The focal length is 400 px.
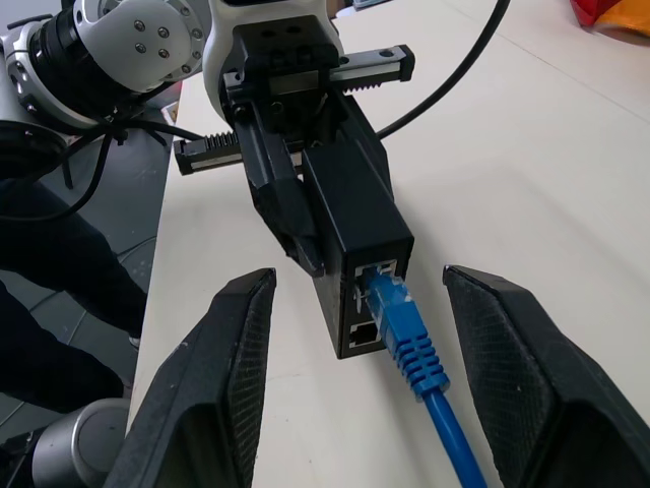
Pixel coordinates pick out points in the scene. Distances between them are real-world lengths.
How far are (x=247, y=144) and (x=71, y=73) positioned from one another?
0.498ft

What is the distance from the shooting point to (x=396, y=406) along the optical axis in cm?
19.3

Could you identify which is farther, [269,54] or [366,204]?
[269,54]

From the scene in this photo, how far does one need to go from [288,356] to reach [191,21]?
184mm

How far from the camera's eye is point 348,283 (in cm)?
11.0

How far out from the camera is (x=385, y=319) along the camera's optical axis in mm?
102

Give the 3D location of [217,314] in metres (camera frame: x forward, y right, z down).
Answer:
(0.073, -0.019, 0.013)

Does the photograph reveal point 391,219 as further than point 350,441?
No

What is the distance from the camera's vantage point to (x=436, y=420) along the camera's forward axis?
0.085 m

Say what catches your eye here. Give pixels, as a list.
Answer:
- blue Ethernet cable (411,341)

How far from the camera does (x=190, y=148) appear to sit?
164 millimetres

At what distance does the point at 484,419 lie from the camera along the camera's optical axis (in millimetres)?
80

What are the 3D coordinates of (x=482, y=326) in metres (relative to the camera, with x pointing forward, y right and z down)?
(0.081, 0.033, 0.017)

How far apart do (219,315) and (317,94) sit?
0.357 feet

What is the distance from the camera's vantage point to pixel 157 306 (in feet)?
0.876

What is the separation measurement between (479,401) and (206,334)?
5.7cm

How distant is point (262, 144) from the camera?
5.25 inches

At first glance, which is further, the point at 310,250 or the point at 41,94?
the point at 41,94
